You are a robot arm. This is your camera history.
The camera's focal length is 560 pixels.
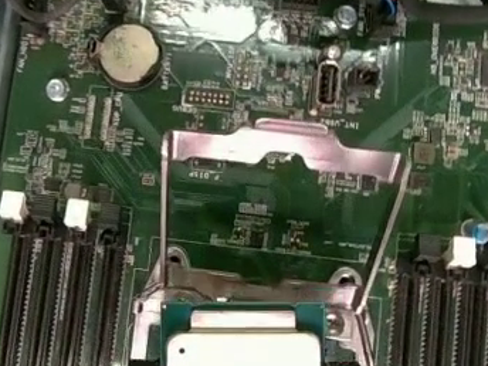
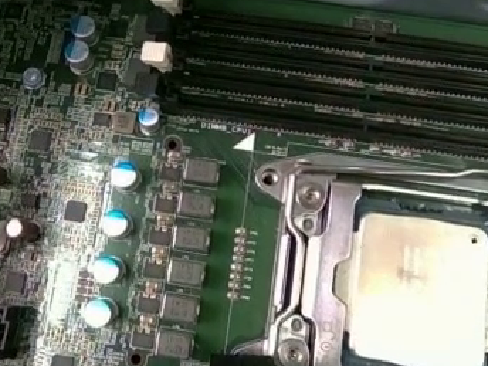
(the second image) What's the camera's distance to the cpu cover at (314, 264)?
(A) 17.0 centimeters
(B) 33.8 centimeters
(A)
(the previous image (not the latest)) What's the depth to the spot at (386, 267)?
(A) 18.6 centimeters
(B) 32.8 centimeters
(A)
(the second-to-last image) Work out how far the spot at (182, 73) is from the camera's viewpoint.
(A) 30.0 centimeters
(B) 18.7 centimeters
(B)
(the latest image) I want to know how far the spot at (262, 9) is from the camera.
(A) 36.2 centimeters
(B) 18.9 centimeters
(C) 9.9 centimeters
(B)
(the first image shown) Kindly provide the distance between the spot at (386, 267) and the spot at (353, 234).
1.4 centimeters.
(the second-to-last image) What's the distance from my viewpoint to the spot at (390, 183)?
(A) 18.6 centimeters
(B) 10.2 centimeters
(A)
